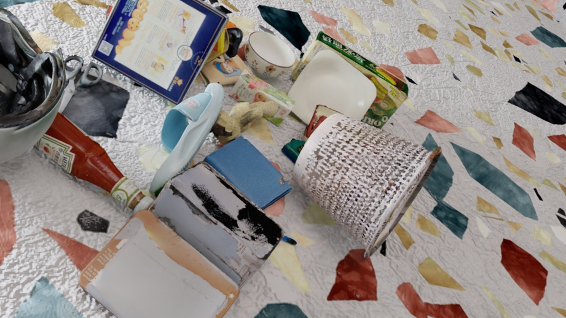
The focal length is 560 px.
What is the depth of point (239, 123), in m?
1.013
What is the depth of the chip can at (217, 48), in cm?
104.8
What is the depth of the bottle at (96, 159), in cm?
82.3
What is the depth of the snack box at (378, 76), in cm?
125.8
